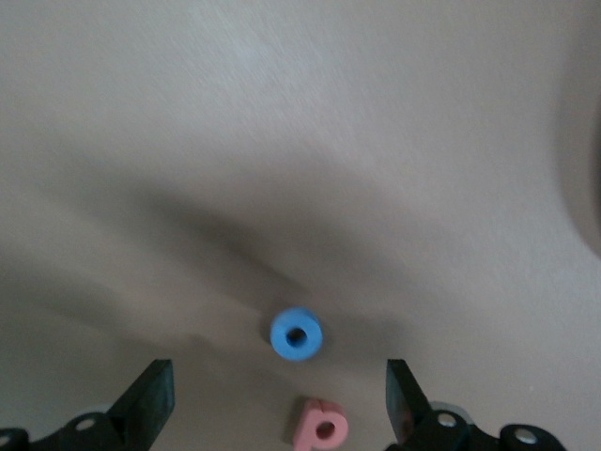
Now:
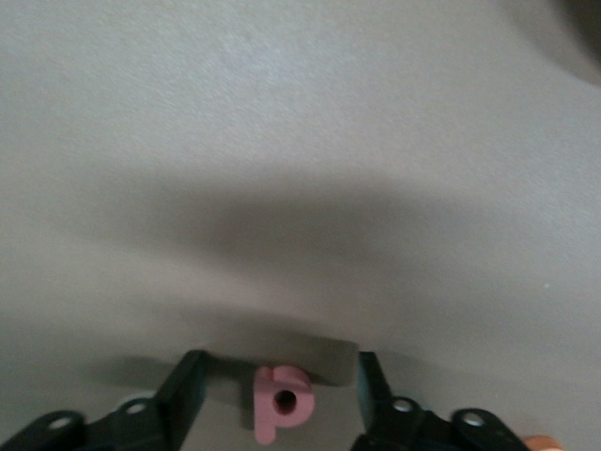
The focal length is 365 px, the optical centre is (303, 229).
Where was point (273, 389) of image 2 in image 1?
[317, 419]
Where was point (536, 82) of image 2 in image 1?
[568, 251]
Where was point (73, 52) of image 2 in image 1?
[261, 142]
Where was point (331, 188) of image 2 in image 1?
[409, 285]
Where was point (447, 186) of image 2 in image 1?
[487, 304]
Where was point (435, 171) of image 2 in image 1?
[483, 292]
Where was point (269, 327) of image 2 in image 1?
[329, 372]
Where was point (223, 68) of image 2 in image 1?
[364, 183]
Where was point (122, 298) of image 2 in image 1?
[228, 325]
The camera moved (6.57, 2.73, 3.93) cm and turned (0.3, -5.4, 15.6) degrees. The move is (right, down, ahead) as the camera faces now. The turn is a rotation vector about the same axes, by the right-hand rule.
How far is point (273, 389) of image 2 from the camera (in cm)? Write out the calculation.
In image 1: (317, 419)
Lens distortion: small
With the camera's turn undone = (317, 419) rotated by (-0.3, 5.4, -15.6) degrees = (403, 409)
Parallax in x = 403 - 273 = 130 px
Pixels from centre = 403 - 303 = 100 px
Depth = (focal length · move right - pixels from centre · move ahead) / parallax = (365 · 6.57 - 100 · 3.93) / 130 = (2398.05 - 393) / 130 = 2005.05 / 130 = 15.4 cm
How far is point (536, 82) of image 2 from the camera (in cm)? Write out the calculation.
In image 1: (568, 251)
Lens distortion: small
With the camera's turn undone = (568, 251) rotated by (-0.3, 5.4, -15.6) degrees = (620, 172)
Parallax in y = 172 - 82 = 90 px
Pixels from centre = 172 - 229 = -57 px
Depth = (focal length · move down - pixels from centre · move ahead) / parallax = (365 · 2.73 - (-57) · 3.93) / 90 = (996.45 - (-224.01)) / 90 = 1220.46 / 90 = 13.6 cm
